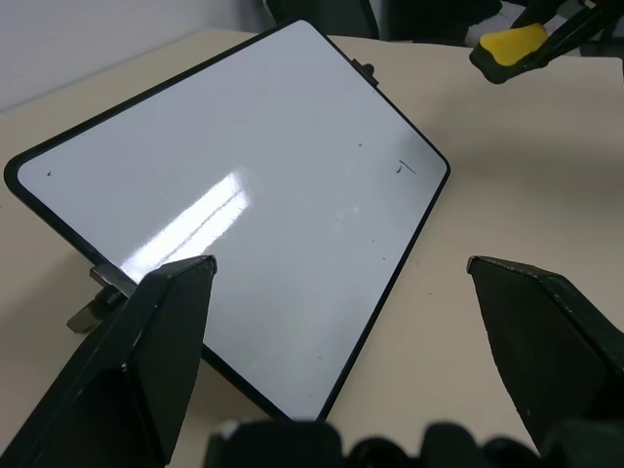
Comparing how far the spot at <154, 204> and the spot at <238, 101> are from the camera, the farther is the spot at <238, 101>.
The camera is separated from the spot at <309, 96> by 0.30 metres.
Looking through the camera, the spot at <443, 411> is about 0.21 metres away.
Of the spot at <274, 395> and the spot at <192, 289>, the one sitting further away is the spot at <274, 395>.
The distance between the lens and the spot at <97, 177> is 0.19 metres.
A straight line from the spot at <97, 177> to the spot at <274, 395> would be 0.14 metres long.
